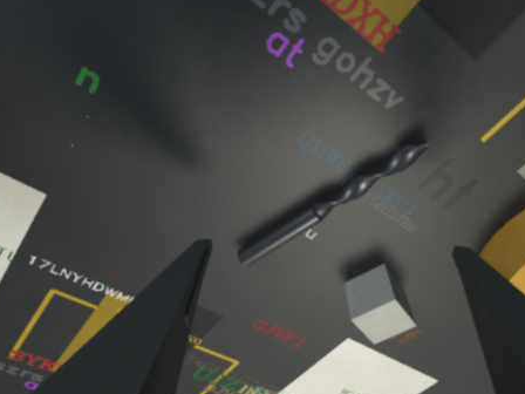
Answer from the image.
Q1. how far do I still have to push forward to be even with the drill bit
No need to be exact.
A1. approx. 1 inch

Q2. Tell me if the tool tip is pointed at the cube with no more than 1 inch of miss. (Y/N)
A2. N

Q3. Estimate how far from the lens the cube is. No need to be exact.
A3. approx. 7 inches

